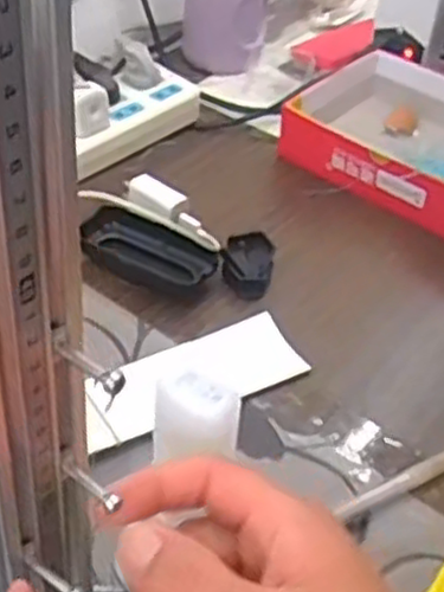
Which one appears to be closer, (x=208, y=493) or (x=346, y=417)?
(x=208, y=493)

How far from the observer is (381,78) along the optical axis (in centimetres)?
84.5

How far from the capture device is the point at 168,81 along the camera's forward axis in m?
0.790

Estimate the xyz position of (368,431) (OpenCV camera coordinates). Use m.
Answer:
(0.094, 0.086, 0.544)

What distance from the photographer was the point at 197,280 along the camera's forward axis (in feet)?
2.028

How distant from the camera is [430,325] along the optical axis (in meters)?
0.636

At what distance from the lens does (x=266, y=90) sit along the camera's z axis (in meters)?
0.883

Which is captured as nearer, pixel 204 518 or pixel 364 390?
pixel 204 518

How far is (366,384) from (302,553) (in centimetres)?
30.9

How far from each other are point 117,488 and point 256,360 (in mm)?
284

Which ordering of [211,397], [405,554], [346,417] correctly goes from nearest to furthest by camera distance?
[211,397] → [405,554] → [346,417]

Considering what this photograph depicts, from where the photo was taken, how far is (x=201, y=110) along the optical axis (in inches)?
31.92

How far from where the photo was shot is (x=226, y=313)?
0.638 metres

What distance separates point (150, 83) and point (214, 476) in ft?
1.790

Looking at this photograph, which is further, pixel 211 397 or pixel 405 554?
pixel 405 554

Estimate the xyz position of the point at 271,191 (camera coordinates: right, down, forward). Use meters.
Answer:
(0.044, -0.094, 0.744)

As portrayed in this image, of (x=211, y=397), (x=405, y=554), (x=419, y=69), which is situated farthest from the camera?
(x=419, y=69)

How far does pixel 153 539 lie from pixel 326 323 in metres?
0.351

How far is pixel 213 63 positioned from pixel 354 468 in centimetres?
50.2

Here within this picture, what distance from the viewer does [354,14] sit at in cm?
100.4

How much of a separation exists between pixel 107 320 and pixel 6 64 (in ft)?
1.406

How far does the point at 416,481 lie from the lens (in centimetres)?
52.0

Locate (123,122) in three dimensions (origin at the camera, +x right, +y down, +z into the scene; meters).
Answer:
(-0.089, -0.157, 0.741)
